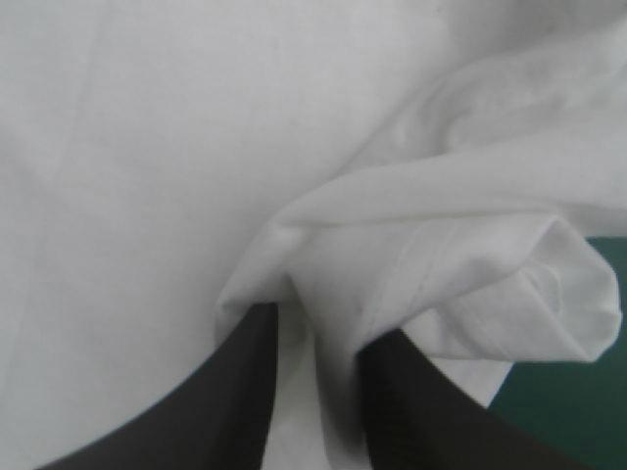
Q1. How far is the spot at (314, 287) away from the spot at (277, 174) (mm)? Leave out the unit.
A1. 38

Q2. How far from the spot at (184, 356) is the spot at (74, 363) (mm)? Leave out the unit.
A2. 42

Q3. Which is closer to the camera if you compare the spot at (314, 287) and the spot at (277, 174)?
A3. spot at (314, 287)

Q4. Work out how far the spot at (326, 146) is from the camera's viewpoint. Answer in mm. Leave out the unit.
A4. 138

